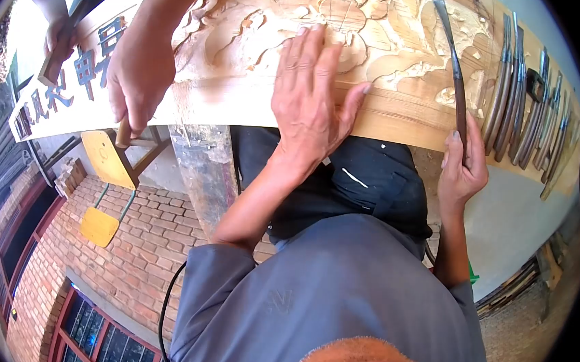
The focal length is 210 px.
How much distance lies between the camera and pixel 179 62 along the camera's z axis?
10.18 inches

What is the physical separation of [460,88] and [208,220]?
64.3cm

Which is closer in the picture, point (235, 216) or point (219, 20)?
point (219, 20)

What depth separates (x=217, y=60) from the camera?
255mm

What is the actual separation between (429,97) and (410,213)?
0.733 ft

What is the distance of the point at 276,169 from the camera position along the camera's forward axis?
0.962ft

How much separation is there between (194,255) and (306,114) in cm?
27.1

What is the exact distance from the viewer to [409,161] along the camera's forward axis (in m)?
0.343

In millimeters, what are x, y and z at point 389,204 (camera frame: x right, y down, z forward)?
(181, 42, 347)

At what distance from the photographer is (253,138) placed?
399 mm

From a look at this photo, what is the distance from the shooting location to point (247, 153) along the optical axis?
0.418m

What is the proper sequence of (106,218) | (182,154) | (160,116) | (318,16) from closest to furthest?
(318,16), (160,116), (182,154), (106,218)

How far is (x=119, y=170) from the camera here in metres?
0.769

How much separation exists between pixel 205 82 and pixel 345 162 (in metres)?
0.275

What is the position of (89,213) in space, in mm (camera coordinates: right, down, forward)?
(-1076, 174, 731)

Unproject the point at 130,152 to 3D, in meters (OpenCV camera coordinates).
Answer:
(-1.169, -0.217, 1.211)

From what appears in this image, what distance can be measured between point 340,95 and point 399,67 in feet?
0.313

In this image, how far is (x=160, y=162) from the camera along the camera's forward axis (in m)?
1.269

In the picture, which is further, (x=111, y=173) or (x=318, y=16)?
(x=111, y=173)

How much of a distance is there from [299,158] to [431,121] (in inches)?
8.13

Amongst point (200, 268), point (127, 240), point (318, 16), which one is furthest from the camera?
point (127, 240)

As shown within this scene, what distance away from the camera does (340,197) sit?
0.414m

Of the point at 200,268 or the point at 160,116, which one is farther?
the point at 160,116
